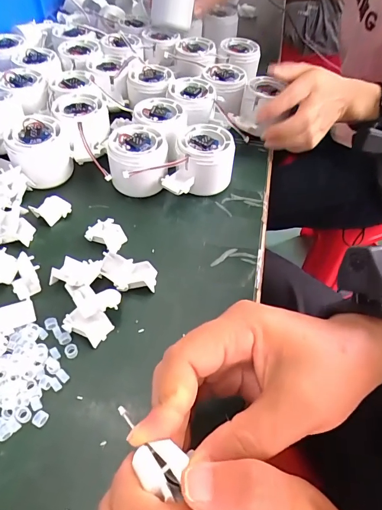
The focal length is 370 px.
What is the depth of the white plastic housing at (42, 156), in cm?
37.1
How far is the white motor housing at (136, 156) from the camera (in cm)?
37.4
